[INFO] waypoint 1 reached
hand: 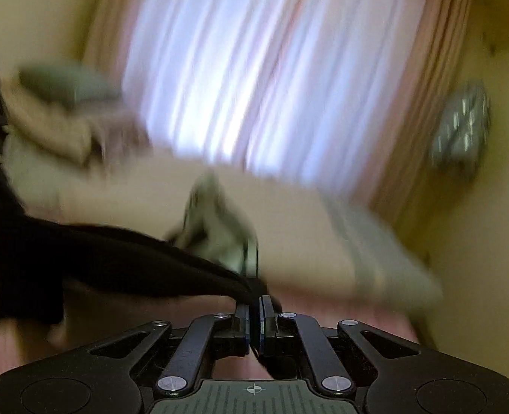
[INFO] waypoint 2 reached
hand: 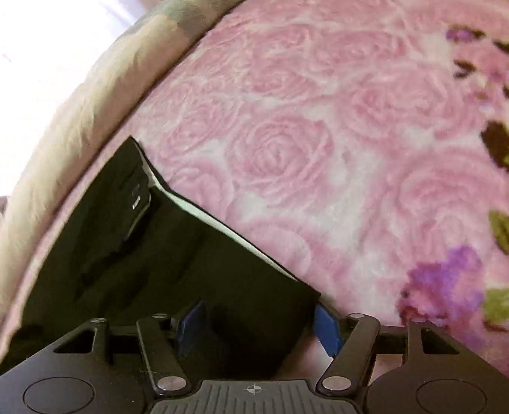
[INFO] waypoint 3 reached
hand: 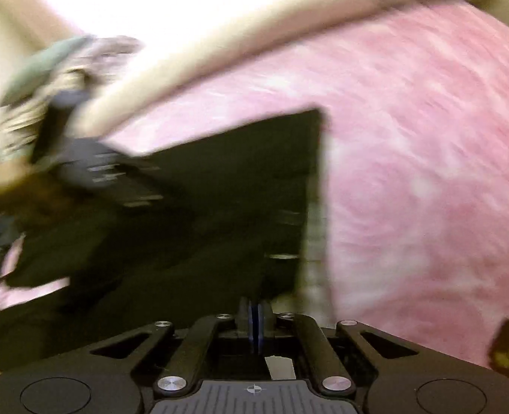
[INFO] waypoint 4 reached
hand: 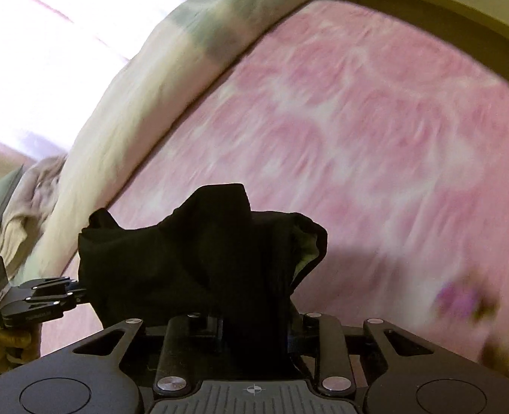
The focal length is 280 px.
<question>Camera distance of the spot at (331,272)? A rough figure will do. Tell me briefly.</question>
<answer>The spot at (331,272) sits 0.2 m from the camera.</answer>
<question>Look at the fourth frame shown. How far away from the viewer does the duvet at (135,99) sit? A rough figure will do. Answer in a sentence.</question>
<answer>As far as I can tell, the duvet at (135,99) is 0.5 m from the camera.</answer>
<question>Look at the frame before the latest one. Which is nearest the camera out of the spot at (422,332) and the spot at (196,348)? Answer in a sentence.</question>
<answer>Looking at the spot at (422,332) and the spot at (196,348), the camera sits closer to the spot at (196,348).</answer>
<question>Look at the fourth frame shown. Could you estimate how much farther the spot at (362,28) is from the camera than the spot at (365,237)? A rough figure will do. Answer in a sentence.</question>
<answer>Relative to the camera, the spot at (362,28) is deeper than the spot at (365,237) by 0.1 m.</answer>
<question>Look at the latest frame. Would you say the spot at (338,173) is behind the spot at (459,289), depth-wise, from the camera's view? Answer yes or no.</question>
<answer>Yes</answer>
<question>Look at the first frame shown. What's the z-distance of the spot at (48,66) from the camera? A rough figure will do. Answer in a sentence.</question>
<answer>From the lens, the spot at (48,66) is about 0.8 m away.</answer>
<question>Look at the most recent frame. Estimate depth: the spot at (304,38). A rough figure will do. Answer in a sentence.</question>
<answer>Along the camera's viewing axis, the spot at (304,38) is 0.4 m out.</answer>
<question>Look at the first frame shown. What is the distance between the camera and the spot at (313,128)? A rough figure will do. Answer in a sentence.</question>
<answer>The camera sees the spot at (313,128) at a depth of 1.9 m.</answer>
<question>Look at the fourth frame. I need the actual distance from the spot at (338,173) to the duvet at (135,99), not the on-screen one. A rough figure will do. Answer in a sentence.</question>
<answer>The direct distance between the spot at (338,173) and the duvet at (135,99) works out to 0.5 m.</answer>
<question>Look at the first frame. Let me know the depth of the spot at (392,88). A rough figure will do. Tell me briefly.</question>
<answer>The spot at (392,88) is at a depth of 1.7 m.</answer>
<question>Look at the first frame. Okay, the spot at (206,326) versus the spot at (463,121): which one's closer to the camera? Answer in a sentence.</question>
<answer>Between the spot at (206,326) and the spot at (463,121), the one closer to the camera is the spot at (206,326).</answer>
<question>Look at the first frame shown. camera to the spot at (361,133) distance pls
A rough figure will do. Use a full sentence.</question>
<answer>The distance from the camera to the spot at (361,133) comes out to 1.9 m.</answer>
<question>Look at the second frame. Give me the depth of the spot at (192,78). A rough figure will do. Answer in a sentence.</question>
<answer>The spot at (192,78) lies at roughly 0.5 m from the camera.</answer>
